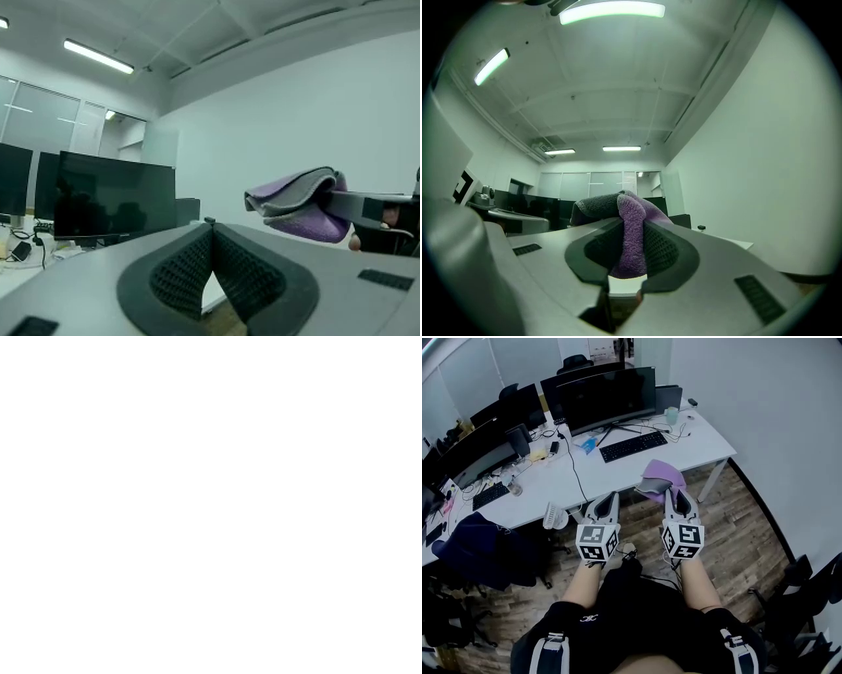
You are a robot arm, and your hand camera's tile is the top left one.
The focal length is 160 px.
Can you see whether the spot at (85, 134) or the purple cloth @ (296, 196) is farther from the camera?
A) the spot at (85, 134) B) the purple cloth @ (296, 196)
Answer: A
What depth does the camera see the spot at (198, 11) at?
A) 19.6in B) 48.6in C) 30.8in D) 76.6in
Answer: D
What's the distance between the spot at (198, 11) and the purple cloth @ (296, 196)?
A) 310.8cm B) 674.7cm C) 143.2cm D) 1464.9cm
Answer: A
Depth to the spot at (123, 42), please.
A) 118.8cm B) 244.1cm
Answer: B
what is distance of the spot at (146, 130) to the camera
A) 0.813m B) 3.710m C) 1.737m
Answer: B
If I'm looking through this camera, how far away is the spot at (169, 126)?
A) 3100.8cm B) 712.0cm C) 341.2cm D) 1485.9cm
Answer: C
